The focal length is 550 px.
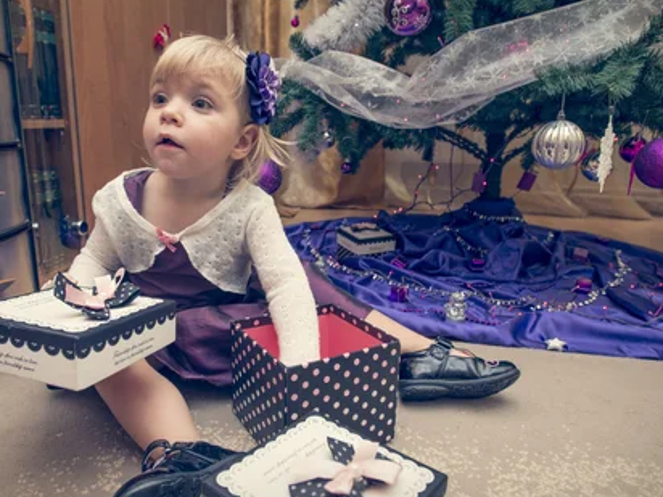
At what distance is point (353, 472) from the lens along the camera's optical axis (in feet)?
1.59

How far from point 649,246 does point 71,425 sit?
196 centimetres

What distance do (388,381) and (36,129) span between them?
4.16 feet

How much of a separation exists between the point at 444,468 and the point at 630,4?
1063mm

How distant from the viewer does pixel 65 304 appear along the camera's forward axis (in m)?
0.73

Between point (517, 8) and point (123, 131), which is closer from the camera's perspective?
point (517, 8)

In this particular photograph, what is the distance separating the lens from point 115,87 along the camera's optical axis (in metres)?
1.72

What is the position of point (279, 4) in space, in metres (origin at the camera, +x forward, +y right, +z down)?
(2.48, -0.24, -1.10)

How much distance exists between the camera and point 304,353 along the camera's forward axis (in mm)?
794

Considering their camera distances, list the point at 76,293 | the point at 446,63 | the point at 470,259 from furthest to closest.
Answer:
the point at 470,259, the point at 446,63, the point at 76,293

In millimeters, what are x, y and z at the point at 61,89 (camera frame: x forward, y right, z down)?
(1546, -771, -455)

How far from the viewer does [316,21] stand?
1.52m

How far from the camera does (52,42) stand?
1.51 m

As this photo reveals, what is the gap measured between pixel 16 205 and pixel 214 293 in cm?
44

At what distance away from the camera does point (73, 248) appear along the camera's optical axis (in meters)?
1.56

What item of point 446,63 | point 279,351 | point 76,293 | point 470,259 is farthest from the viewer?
point 470,259

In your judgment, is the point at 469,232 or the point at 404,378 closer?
the point at 404,378

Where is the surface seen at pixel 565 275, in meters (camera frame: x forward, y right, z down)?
(1.54, 0.65, 0.08)

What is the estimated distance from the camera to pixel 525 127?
63.7 inches

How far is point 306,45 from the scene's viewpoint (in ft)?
5.06

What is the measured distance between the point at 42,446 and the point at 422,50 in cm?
135

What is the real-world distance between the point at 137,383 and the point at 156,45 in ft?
4.65
